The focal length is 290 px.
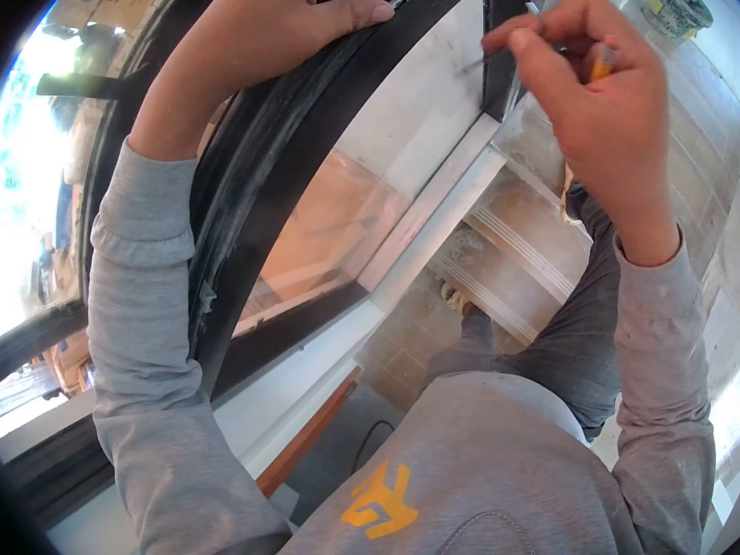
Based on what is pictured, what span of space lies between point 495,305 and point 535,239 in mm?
336

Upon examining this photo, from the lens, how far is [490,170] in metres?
0.819

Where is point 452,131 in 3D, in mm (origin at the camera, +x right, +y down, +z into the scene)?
(242, -445, 757)

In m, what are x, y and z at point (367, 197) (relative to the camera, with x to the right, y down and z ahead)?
(-0.012, -0.284, 0.995)

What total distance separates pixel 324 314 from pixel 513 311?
77.7 centimetres

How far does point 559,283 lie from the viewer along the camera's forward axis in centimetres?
91.0

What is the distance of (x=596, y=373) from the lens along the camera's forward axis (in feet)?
0.997

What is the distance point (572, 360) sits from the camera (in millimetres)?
340

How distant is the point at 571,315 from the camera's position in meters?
0.364

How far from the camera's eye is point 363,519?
155mm

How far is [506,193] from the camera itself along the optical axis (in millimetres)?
936

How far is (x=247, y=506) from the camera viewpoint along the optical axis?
161 millimetres

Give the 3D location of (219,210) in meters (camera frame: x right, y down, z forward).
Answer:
(-0.114, -0.049, 0.188)

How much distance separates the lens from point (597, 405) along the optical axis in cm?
30.2

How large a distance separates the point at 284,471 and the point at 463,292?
107.3 centimetres
